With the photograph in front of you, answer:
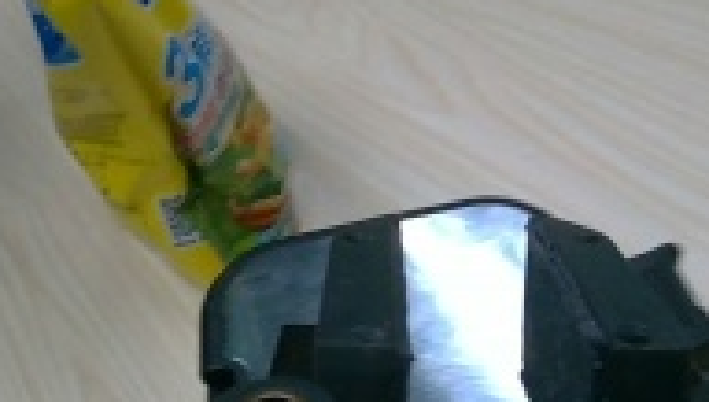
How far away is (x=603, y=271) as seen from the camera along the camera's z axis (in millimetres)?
89

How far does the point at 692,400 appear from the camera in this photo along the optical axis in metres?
0.069

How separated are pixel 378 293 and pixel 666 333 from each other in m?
0.030

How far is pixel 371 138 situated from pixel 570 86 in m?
0.084

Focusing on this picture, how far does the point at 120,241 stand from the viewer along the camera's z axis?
1.007 feet

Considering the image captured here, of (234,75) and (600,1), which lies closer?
(234,75)

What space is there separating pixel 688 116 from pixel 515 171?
0.235ft

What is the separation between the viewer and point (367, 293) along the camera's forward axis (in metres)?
0.087

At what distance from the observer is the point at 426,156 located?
1.020 feet

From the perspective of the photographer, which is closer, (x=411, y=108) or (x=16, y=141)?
(x=411, y=108)

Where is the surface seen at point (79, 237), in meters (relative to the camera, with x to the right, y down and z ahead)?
(-0.105, 0.014, 0.312)

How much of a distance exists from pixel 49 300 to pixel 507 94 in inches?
7.62

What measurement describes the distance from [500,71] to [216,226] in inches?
5.88

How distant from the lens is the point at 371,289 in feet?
0.287

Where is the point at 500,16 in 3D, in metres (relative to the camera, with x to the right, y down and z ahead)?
(0.068, -0.086, 0.373)

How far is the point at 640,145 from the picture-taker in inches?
11.60

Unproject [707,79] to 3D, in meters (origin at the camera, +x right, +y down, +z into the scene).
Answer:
(0.141, -0.049, 0.316)

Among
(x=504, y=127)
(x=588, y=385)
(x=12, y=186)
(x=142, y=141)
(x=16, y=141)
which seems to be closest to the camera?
(x=588, y=385)

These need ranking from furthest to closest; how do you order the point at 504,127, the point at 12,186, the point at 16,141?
the point at 16,141 → the point at 12,186 → the point at 504,127

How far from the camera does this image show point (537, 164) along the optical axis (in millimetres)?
298

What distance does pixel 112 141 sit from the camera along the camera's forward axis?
22.8 cm
